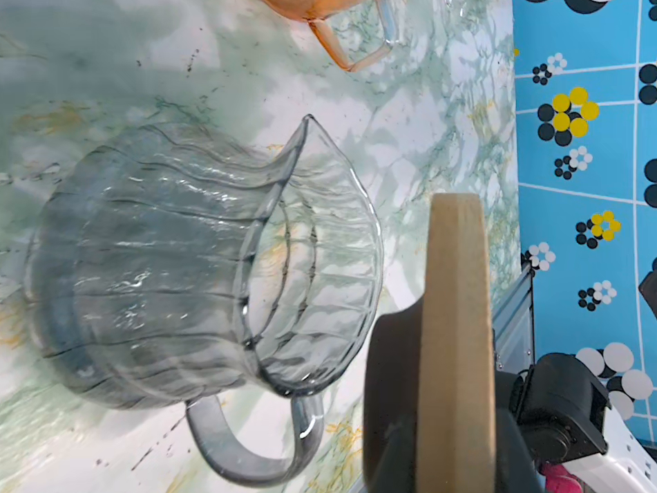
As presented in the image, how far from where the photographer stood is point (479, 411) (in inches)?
2.95

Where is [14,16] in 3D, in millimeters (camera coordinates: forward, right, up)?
(187, -106, 77)

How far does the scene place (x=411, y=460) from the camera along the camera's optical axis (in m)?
0.08

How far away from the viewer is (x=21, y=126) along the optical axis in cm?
19.5

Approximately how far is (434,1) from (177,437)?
0.38m

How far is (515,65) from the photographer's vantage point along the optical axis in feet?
2.25

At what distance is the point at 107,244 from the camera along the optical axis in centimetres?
17.9

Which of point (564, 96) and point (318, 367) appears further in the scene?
point (564, 96)

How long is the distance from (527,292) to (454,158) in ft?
1.23

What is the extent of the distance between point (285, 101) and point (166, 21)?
3.08 inches

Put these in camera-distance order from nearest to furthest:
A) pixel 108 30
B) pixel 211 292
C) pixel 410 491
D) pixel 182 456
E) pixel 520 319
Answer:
pixel 410 491
pixel 211 292
pixel 108 30
pixel 182 456
pixel 520 319

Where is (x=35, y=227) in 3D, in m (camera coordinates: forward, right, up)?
(0.204, -0.101, 0.009)

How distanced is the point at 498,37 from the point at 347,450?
498mm

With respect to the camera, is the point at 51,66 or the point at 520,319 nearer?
the point at 51,66

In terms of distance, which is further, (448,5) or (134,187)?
(448,5)

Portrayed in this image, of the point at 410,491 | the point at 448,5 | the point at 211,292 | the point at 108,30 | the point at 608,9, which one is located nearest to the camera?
the point at 410,491

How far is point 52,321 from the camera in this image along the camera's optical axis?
18.8 centimetres

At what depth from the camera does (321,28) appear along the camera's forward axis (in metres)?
0.26

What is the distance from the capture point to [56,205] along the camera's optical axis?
0.617 ft

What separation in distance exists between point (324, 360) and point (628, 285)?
665 mm

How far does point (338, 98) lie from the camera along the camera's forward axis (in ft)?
1.06

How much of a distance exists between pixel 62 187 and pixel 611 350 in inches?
30.46

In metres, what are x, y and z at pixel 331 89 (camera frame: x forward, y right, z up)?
(0.317, 0.003, 0.101)
